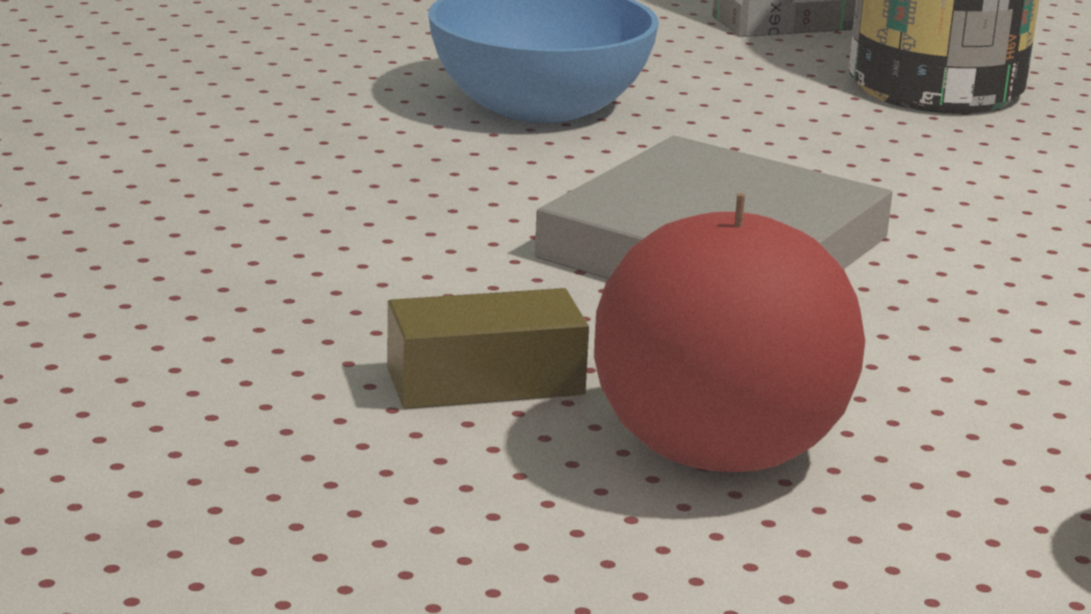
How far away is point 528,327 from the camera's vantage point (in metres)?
0.651

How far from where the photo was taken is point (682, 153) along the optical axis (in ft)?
2.686

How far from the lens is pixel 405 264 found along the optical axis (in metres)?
0.757

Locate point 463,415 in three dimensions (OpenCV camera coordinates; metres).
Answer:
(-0.027, 0.035, 0.650)

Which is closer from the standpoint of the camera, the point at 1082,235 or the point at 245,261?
the point at 245,261

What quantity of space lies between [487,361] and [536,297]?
33 millimetres

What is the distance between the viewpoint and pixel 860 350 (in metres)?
0.604

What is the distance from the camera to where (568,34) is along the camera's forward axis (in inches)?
37.57

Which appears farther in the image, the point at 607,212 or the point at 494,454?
the point at 607,212

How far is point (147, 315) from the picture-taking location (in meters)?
0.708

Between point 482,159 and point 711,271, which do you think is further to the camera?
point 482,159

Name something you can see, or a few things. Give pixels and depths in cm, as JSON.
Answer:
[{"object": "bowl", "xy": [543, 71], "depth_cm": 86.6}]

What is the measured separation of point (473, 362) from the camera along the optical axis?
2.134 feet

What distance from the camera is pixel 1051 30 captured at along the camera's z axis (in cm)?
107.0

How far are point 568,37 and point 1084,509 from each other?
0.420 metres

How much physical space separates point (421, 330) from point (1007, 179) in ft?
1.081

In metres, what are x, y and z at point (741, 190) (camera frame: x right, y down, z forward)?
(0.076, -0.045, 0.784)

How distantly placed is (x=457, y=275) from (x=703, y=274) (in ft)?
0.595
